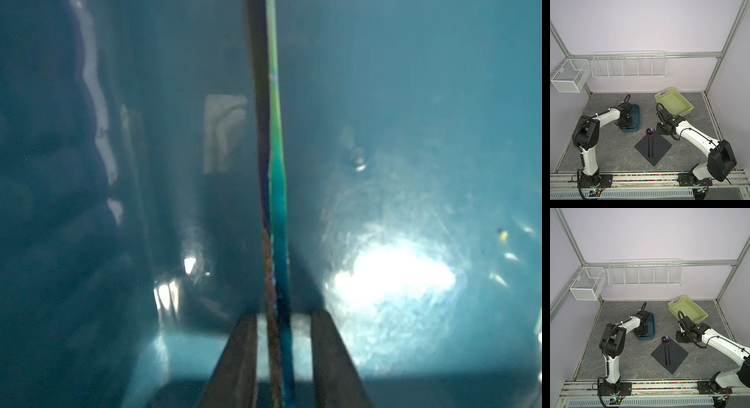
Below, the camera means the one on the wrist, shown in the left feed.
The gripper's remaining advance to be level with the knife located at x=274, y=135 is 1.2cm.
